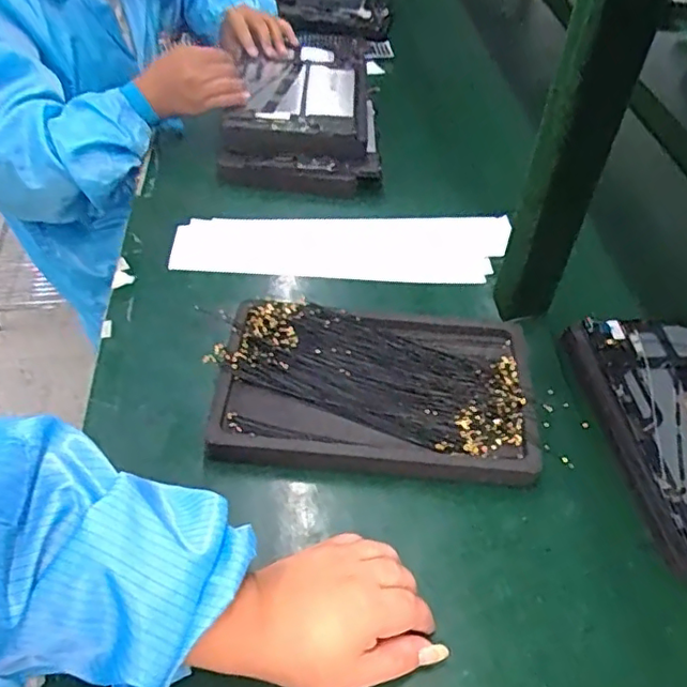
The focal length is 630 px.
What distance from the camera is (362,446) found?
461 mm

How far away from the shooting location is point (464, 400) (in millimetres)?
493

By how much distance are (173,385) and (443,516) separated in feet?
0.756

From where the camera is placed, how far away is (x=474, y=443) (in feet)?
1.528

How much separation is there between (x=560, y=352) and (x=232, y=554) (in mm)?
336

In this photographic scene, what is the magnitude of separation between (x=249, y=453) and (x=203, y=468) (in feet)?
0.112

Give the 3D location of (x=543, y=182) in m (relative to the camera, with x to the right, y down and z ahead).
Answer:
(0.152, -0.121, 0.479)

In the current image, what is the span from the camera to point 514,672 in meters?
0.362

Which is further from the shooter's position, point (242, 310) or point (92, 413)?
point (242, 310)

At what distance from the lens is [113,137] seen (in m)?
0.718

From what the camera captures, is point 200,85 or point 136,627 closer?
point 136,627

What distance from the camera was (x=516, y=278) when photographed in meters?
0.548

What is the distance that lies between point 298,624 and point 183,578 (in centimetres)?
6.8

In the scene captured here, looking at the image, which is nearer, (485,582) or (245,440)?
(485,582)

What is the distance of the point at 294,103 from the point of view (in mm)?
726

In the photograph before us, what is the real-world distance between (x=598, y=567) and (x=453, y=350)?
0.684ft

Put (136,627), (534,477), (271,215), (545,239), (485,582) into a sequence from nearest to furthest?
(136,627), (485,582), (534,477), (545,239), (271,215)

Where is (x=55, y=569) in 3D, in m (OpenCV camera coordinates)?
(-0.139, 0.110, 0.305)

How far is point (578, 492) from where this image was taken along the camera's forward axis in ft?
1.459

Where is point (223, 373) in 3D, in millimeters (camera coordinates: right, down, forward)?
(-93, 25, 496)

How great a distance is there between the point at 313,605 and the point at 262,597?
29mm

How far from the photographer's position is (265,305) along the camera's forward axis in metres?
0.541

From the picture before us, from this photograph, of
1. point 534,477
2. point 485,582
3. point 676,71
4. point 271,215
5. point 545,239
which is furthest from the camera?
point 676,71
